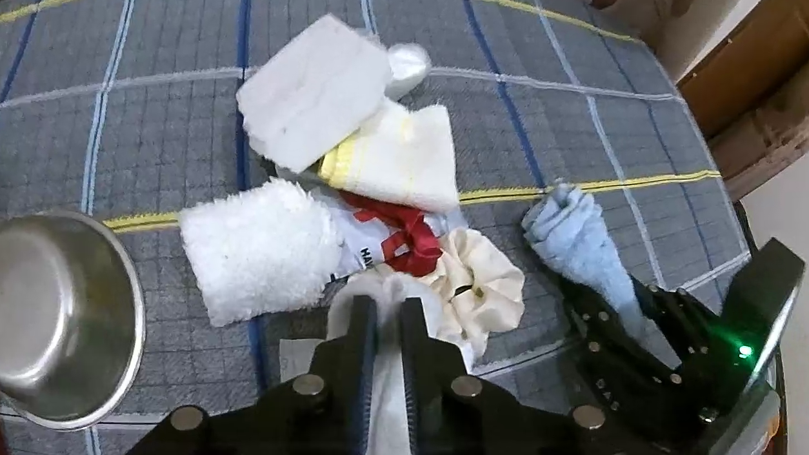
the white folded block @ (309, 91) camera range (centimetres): 18
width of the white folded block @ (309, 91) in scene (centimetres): 8
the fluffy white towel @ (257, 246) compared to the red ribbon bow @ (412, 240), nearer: fluffy white towel
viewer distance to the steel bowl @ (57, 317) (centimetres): 13
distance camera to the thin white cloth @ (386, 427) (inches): 5
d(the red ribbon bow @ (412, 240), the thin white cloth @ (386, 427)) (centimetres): 10
